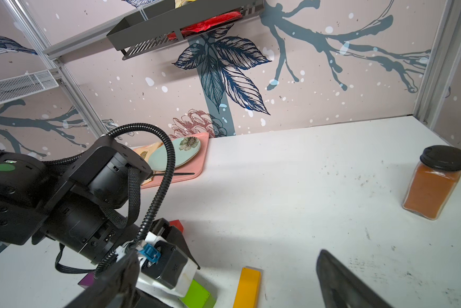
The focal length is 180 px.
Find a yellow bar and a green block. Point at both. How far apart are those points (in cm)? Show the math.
Yellow bar: pixel (247, 292), depth ≈ 26.0 cm
Green block: pixel (198, 299), depth ≈ 25.5 cm
Offset in the image plane ≈ 7.2 cm
Depth offset = 26.0 − 25.5 = 0.5 cm
Straight-line distance = √(offset in the image plane² + depth offset²) = √(7.2² + 0.5²) = 7.2 cm
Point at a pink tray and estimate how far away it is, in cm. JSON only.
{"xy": [195, 165], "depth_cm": 57.9}
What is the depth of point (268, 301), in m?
0.257
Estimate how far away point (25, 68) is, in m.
0.639
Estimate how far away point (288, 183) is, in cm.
42.6
